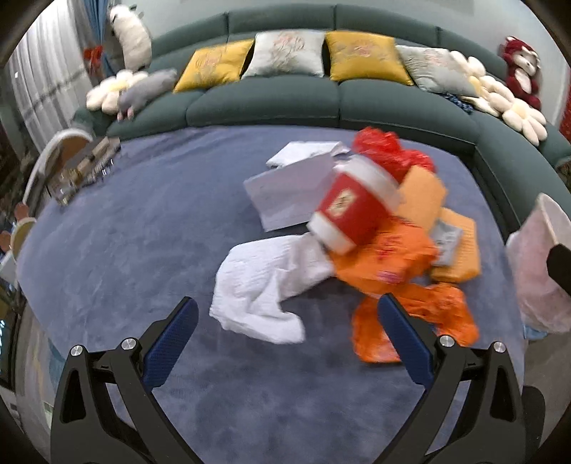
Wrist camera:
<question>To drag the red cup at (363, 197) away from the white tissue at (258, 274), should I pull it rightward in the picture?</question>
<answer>yes</answer>
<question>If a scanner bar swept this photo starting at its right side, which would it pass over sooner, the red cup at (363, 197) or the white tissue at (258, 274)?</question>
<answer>the red cup</answer>
